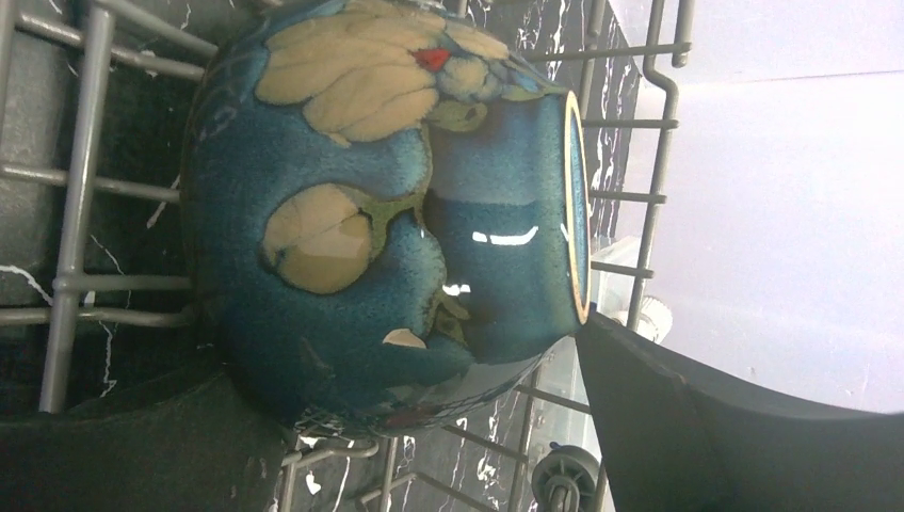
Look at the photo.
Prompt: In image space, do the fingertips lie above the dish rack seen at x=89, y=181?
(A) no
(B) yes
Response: A

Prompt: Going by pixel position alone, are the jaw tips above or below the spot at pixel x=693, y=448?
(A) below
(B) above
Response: B

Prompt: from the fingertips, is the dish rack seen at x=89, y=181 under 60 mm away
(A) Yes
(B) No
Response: B

